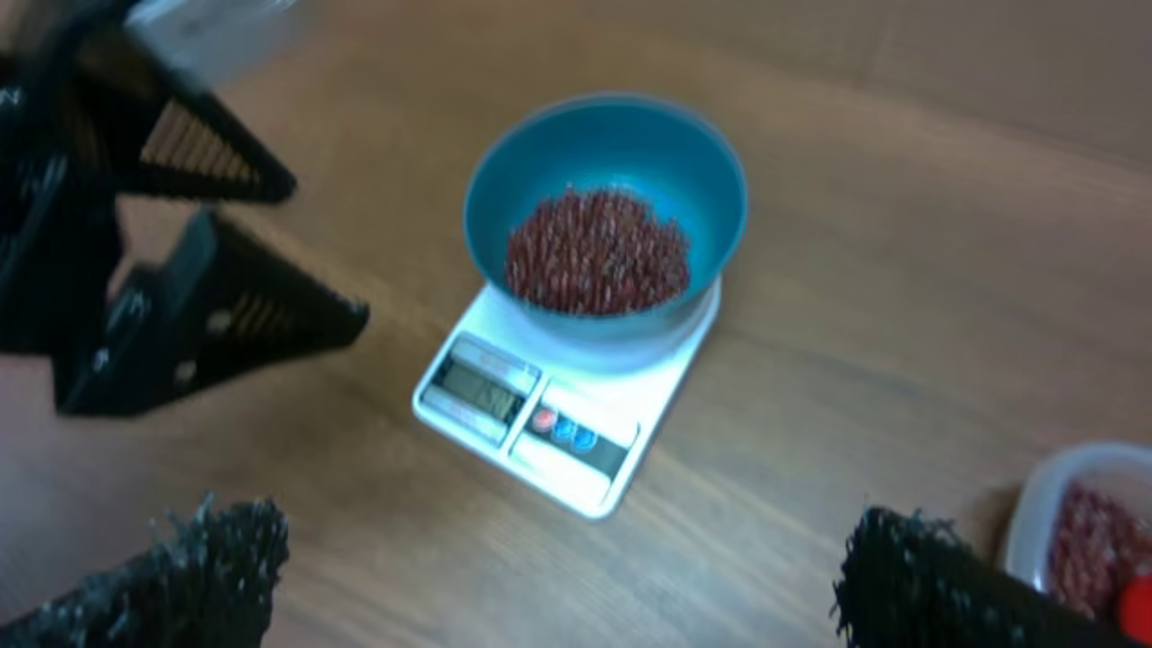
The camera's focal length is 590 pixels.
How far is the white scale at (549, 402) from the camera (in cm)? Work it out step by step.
Physical size ≈ 15.3 cm
Opposite edges: (474, 302), (666, 405)
Size in pixels = sqrt((666 - 474)^2 + (405 - 302)^2) = 218 px
Distance = focal length * physical size / size in pixels = 590 * 15.3 / 218 = 41.4 cm
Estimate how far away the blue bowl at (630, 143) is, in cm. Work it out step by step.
Physical size ≈ 16.3 cm
Opposite edges: (525, 311), (685, 109)
Size in pixels = sqrt((685 - 525)^2 + (311 - 109)^2) = 258 px
Distance = focal length * physical size / size in pixels = 590 * 16.3 / 258 = 37.3 cm
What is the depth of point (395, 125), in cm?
55.4
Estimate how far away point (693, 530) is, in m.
0.349
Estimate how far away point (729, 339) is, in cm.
40.7
